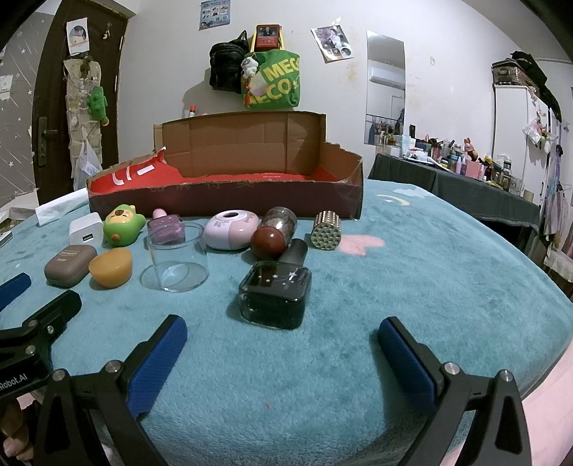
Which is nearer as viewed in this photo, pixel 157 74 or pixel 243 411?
pixel 243 411

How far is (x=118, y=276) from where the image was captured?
0.124 m

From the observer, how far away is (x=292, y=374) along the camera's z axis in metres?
0.083

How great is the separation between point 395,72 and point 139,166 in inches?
64.49

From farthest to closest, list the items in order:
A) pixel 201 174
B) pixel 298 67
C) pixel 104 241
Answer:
pixel 298 67 → pixel 201 174 → pixel 104 241

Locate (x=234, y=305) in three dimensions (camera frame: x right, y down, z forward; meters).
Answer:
(-0.029, 0.040, 0.123)

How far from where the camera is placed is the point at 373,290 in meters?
0.138

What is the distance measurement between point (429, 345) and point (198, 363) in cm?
11.4

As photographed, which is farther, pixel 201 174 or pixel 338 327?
pixel 201 174

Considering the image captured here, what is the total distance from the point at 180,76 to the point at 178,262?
1.589 metres

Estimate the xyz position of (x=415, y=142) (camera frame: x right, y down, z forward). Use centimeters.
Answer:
(83.7, -60.5, 126.1)

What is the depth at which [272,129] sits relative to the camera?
0.444 metres

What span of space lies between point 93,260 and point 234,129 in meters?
0.394

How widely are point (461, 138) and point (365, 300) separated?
6.517 ft

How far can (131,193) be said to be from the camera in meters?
0.222

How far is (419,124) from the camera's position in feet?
4.316

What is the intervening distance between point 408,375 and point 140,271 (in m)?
0.179

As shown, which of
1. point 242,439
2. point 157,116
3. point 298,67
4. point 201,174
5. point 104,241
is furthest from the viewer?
point 157,116

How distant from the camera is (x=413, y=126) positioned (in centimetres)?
132.1

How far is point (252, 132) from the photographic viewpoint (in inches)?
17.53

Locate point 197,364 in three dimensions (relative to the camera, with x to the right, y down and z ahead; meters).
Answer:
(-0.039, 0.057, 0.084)

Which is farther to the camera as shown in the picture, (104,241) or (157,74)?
(157,74)

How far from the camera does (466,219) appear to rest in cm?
29.3
